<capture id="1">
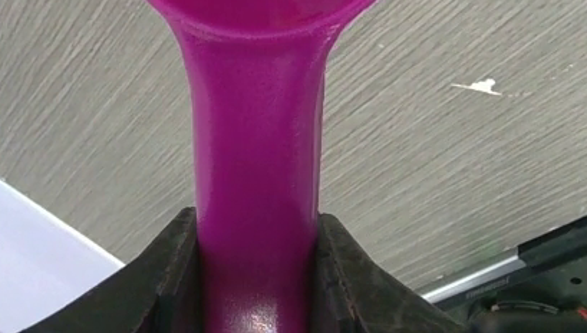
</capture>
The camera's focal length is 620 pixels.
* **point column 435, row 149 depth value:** 33.8cm.
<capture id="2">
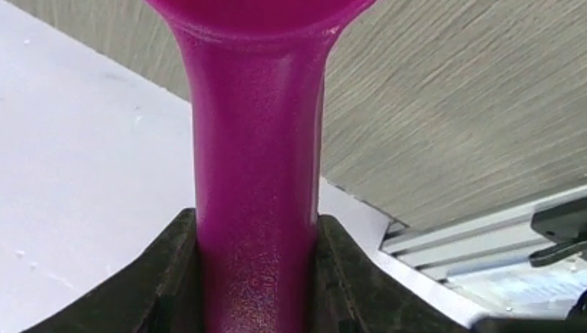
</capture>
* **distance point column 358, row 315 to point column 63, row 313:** 3.9cm.
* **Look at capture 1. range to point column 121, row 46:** 34.5cm.
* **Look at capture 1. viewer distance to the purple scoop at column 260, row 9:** 9.8cm.
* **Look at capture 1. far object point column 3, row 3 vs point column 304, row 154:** Point column 3, row 3.
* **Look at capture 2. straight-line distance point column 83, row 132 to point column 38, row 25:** 11.7cm.
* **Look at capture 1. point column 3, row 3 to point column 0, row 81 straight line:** 6.3cm.
